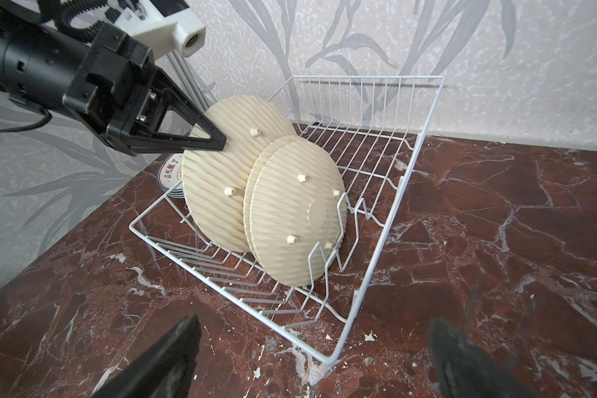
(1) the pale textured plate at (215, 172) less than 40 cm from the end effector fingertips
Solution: yes
